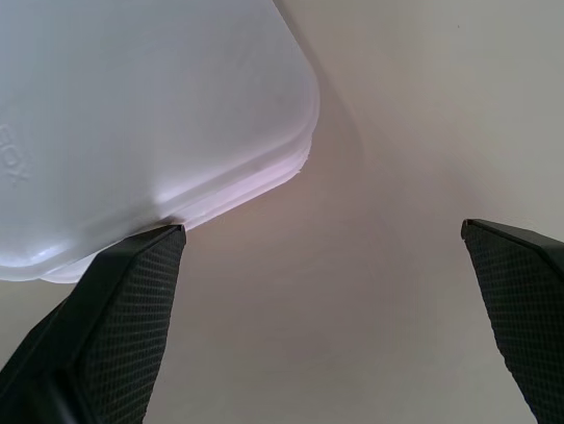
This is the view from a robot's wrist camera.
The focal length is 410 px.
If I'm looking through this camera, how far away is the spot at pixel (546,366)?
69 mm.

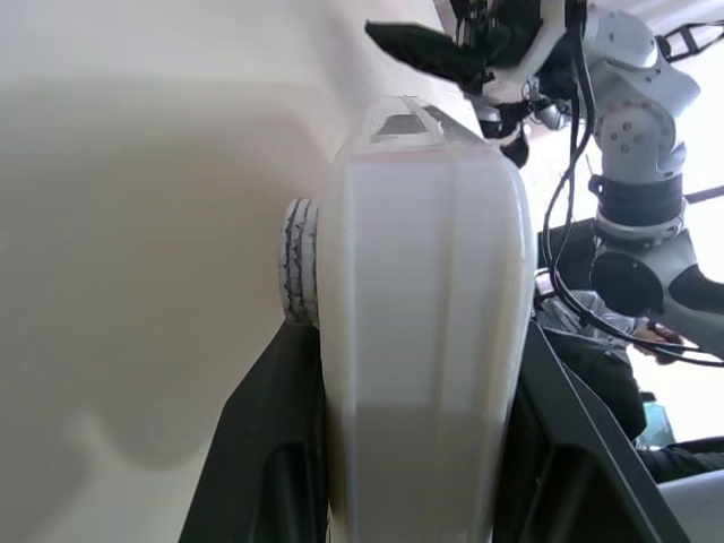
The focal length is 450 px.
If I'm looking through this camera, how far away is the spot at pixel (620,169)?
311 mm.

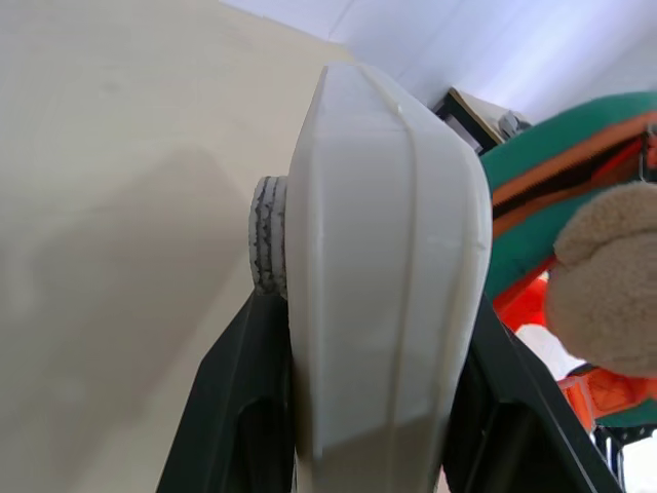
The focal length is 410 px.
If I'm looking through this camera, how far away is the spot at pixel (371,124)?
65 mm.

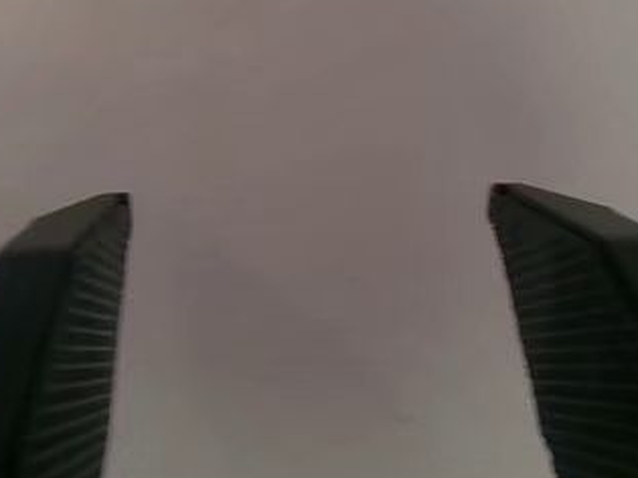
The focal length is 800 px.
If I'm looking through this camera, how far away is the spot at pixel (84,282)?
74 mm.

